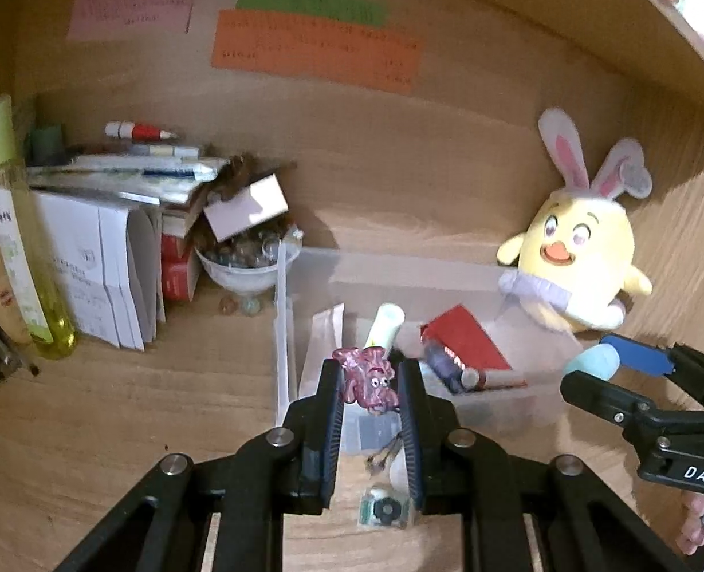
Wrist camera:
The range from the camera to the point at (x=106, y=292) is 9 inches.
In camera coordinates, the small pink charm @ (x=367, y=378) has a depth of 5 inches.
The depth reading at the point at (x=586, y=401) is 6 inches.
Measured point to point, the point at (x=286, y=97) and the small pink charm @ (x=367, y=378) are 12 inches apart.
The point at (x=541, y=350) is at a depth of 12 inches.
